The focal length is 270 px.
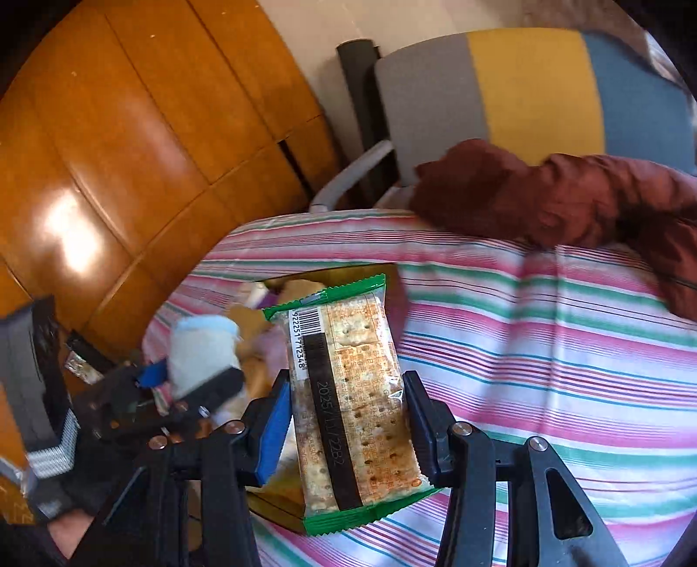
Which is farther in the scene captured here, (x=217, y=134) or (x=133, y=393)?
(x=217, y=134)

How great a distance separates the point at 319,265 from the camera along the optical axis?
1.442 ft

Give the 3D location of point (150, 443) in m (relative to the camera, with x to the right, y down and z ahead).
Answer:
(-0.063, 0.044, 0.060)

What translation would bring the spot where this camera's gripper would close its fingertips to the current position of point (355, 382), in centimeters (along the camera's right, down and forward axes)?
(0.2, -0.6, -2.5)

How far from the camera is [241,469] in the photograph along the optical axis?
6.1 centimetres

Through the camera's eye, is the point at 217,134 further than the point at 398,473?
Yes

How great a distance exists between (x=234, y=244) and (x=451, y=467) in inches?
30.87

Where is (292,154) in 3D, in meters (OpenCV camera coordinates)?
(-0.253, -0.706, 1.086)

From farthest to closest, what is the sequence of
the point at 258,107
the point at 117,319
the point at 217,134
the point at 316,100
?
the point at 316,100
the point at 258,107
the point at 217,134
the point at 117,319

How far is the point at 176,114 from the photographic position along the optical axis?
2.122 feet

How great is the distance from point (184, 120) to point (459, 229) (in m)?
1.023

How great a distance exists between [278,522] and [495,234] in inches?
14.60

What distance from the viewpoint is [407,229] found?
40.0cm

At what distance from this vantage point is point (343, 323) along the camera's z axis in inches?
4.57

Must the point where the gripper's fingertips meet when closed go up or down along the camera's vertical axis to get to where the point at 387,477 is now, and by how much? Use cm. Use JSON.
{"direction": "down", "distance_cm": 2.8}

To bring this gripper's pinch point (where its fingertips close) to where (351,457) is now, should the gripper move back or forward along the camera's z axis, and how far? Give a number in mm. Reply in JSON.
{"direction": "back", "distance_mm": 39}

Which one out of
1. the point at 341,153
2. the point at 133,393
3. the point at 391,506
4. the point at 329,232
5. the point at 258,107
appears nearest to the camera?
the point at 391,506

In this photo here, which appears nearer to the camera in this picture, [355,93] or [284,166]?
[355,93]

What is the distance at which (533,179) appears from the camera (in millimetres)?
206

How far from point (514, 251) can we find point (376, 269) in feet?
0.607

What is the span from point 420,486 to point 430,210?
367 mm

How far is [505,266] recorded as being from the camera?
0.920 feet

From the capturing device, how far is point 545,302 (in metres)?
0.225

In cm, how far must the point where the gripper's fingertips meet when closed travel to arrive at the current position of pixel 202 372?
9.5

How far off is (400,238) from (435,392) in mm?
247

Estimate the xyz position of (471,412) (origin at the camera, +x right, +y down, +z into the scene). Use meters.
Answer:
(0.107, 0.092, 0.202)

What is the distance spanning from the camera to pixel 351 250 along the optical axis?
1.407 ft
